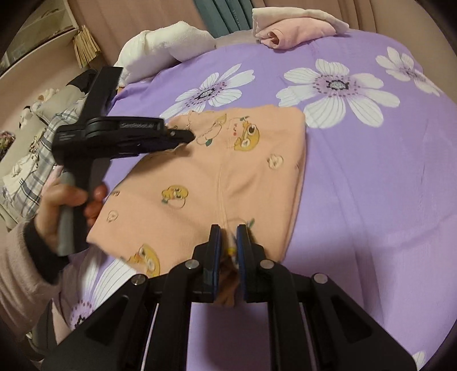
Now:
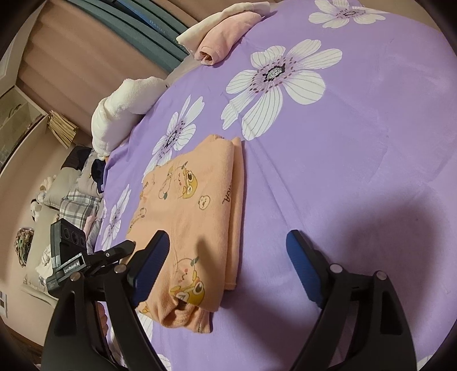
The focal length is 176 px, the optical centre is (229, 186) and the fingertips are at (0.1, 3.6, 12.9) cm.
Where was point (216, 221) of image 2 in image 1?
[286, 184]
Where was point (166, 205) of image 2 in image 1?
[209, 152]
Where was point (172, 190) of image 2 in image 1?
[221, 138]
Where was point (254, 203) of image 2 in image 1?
[314, 182]
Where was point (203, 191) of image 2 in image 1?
[273, 150]
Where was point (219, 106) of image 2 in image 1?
[274, 86]
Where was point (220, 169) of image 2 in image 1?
[297, 136]
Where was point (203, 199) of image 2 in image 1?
[275, 158]
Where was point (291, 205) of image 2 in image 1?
[349, 196]
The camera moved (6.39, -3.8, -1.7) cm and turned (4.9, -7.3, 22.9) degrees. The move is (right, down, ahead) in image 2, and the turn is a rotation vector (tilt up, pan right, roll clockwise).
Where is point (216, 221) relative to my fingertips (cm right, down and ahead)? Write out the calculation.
Match in image 1: (286, 184)
Lens distortion: small
Corrected for the turn = (286, 184) rotated by (-4.9, 7.3, -22.9) degrees = (309, 171)
Disparity in x = 309 − 216 = 93 px
Pixels from centre = 309 − 229 = 80 px
Depth = (focal length × move right − pixels from centre × move ahead) ÷ disparity = (176 × 6.39 − 80 × (-1.7)) ÷ 93 = (1124.64 − (-136)) ÷ 93 = 1260.64 ÷ 93 = 13.6 cm
Right of the camera = (x − centre x) × depth ÷ focal length = (216 − 229) × 13.6 ÷ 176 = -1.0 cm
Down from the camera = (y − centre y) × depth ÷ focal length = (221 − 186) × 13.6 ÷ 176 = 2.7 cm
From the fingertips = (right, down, depth) − fingertips = (-1.0, 2.7, 13.6) − (0.1, 3.6, 12.9) = (-1.1, -0.9, 0.7) cm
Between the fingers? maybe
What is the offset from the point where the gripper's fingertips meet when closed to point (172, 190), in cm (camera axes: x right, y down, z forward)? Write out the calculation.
Match in image 1: (221, 138)
Lens distortion: small
Corrected for the turn = (221, 138) rotated by (-4.9, 7.3, -22.9) degrees = (228, 156)
Disparity in x = 228 − 172 = 56 px
Pixels from centre = 228 − 229 = -1 px
Depth = (focal length × move right − pixels from centre × move ahead) ÷ disparity = (176 × 6.39 − (-1) × (-1.7)) ÷ 56 = (1124.64 − 1.7) ÷ 56 = 1122.94 ÷ 56 = 20.1 cm
Right of the camera = (x − centre x) × depth ÷ focal length = (172 − 229) × 20.1 ÷ 176 = -6.5 cm
Down from the camera = (y − centre y) × depth ÷ focal length = (190 − 186) × 20.1 ÷ 176 = 0.5 cm
From the fingertips = (right, down, depth) − fingertips = (-6.5, 0.5, 20.1) − (0.1, 3.6, 12.9) = (-6.6, -3.1, 7.2) cm
Between the fingers? no
